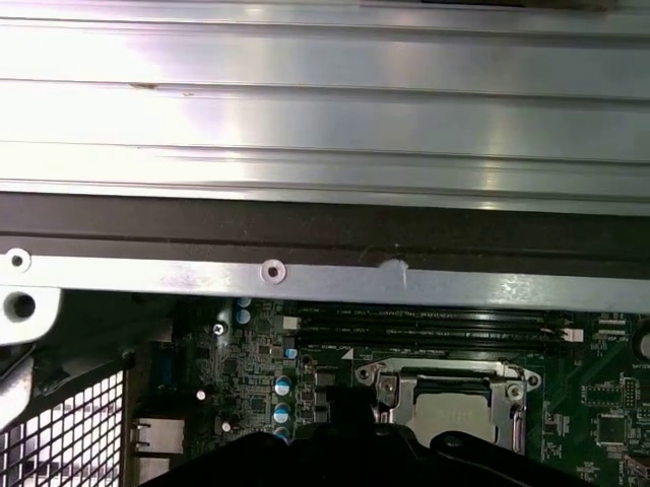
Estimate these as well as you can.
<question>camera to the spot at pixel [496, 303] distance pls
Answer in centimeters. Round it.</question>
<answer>~8 cm</answer>
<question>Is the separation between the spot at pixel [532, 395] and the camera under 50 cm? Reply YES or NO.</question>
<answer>YES</answer>
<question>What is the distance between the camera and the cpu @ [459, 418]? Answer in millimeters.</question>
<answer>~213 mm</answer>
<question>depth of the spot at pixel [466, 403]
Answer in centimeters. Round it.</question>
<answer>~21 cm</answer>
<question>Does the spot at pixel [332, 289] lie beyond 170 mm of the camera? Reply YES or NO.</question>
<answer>NO</answer>
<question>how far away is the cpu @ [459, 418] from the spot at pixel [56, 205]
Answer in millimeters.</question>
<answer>~209 mm</answer>
